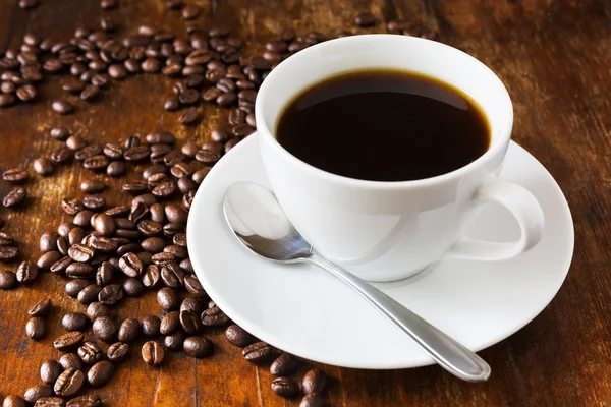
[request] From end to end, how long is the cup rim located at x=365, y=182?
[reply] Around 0.089 meters long.
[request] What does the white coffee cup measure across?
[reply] Looks like 0.089 meters.
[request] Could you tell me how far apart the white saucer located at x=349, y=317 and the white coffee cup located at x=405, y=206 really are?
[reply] Somewhere around 0.053 meters.
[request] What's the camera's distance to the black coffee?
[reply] Close to 0.409 meters.
